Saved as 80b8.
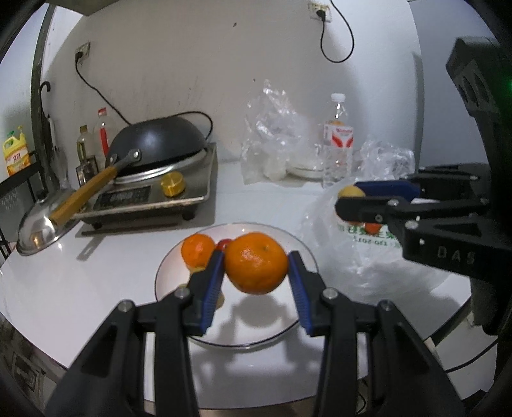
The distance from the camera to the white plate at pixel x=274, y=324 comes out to 0.161 meters.
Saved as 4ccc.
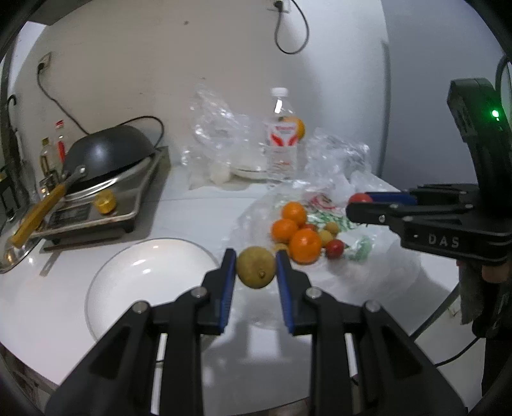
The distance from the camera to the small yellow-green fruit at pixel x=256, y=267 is 0.105 meters.
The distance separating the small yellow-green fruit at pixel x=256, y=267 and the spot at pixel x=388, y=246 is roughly 0.256 meters.
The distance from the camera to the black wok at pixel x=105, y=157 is 0.342 meters.
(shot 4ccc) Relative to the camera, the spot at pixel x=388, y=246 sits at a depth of 0.251 meters.
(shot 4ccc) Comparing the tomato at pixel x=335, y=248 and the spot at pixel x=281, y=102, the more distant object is the spot at pixel x=281, y=102.
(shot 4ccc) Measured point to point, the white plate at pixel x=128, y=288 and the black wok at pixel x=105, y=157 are 0.313 meters apart.
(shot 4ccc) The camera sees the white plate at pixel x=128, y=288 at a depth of 0.200 meters.
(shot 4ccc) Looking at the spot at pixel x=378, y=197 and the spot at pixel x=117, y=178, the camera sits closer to the spot at pixel x=378, y=197.
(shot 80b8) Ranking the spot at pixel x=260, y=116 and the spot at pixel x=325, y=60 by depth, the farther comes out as the spot at pixel x=325, y=60.
